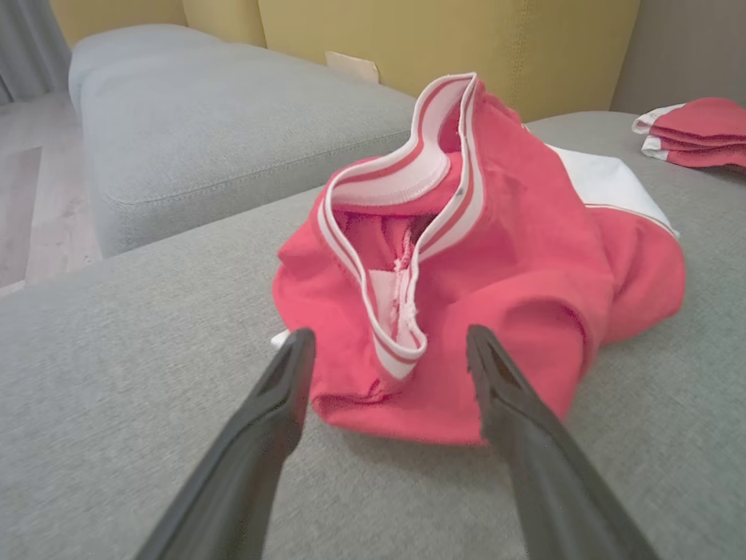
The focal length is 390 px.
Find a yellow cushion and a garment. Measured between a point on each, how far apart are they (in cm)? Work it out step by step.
Yellow cushion: pixel (543, 46), depth ~ 57.4 cm
Garment: pixel (450, 241), depth ~ 15.2 cm
Gap across the image ~ 41.8 cm
Depth gap = 57.4 - 15.2 = 42.2 cm
Straight-line distance = sqrt(gap across the image**2 + depth gap**2) = sqrt(41.8**2 + 42.2**2) = 59.4 cm
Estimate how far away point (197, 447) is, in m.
0.161
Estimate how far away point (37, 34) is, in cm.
245.7
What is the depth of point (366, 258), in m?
0.171
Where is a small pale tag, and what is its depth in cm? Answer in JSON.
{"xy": [358, 66], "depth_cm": 89.0}
